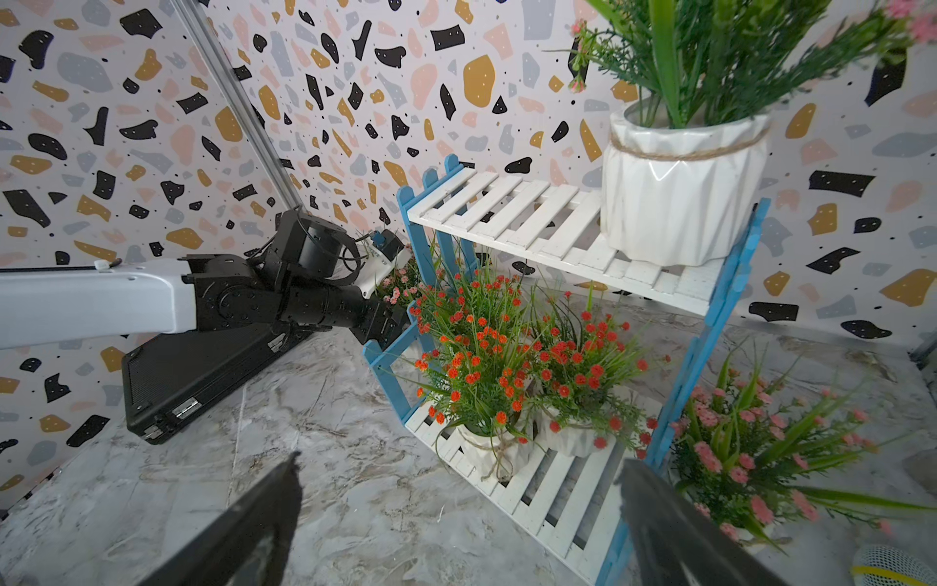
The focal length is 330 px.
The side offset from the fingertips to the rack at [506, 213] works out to 3.9 centimeters right.
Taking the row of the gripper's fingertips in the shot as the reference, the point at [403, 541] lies below it.
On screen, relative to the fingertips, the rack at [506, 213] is higher.
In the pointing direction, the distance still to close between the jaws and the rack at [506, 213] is 24.3 centimeters.
